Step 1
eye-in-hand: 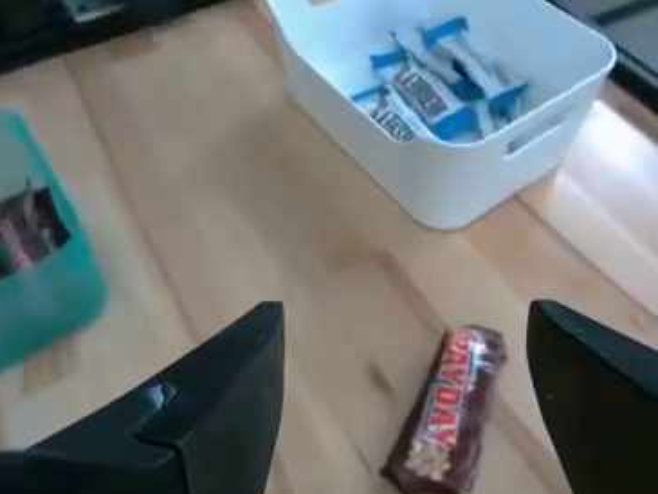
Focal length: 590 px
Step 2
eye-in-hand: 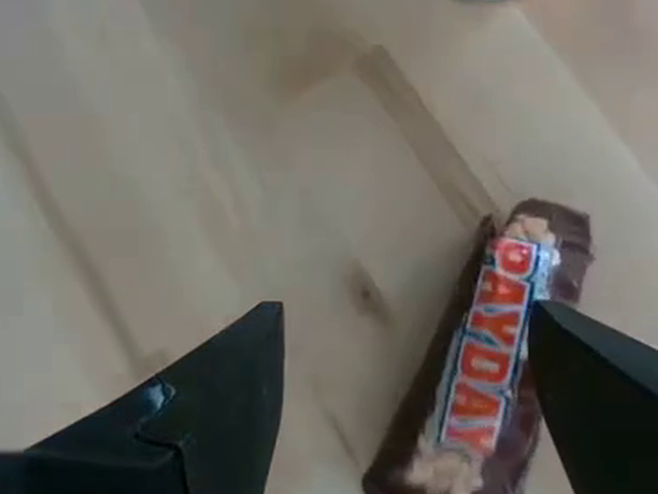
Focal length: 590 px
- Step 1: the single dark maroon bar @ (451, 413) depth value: 10.3 inches
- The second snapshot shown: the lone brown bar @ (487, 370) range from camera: 5.6 inches
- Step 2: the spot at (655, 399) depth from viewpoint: 2.7 inches
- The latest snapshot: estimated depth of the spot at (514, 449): 5.6 inches
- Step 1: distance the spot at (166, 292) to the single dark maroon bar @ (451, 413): 6.8 inches
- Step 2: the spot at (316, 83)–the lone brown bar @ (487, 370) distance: 4.1 inches
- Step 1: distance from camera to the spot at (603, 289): 12.8 inches
